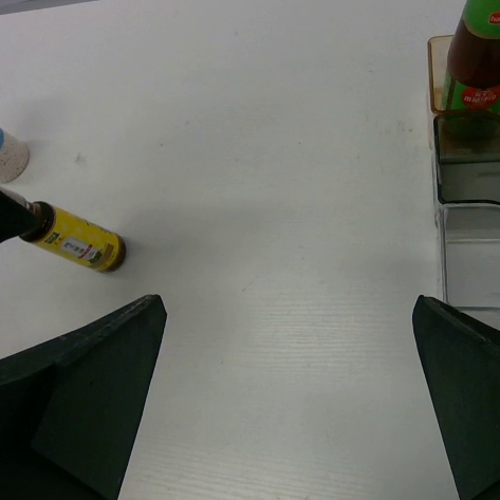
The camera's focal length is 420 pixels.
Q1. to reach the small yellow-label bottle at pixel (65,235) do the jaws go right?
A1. no

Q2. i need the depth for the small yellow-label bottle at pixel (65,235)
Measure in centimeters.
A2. 35.5 cm

